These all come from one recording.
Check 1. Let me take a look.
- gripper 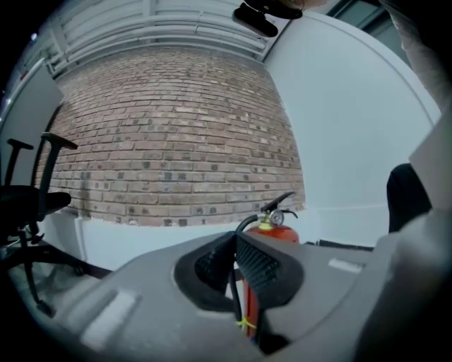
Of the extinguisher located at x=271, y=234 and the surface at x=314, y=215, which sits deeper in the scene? The surface at x=314, y=215.
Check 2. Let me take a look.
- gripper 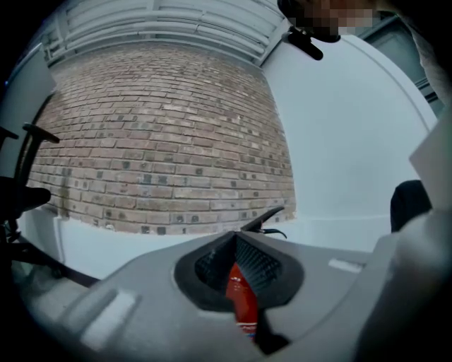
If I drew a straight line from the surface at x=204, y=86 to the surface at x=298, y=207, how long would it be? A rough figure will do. 1.25 metres.
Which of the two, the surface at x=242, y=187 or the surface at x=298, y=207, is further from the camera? The surface at x=298, y=207.
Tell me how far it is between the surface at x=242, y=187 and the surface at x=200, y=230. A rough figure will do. 0.33 metres.
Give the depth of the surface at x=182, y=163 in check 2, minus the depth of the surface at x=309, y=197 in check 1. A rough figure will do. -0.26 metres.
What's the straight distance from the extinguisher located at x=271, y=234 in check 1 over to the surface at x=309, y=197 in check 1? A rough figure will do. 0.84 metres.
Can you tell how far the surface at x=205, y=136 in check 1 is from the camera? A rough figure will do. 0.61 metres.
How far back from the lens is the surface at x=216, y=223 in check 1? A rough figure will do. 0.54 metres.
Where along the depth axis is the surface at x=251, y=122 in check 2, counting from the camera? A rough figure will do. 0.77 metres.
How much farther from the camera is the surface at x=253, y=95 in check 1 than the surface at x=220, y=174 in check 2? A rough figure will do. 0.25 metres.
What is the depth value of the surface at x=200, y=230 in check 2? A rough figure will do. 0.48 metres.
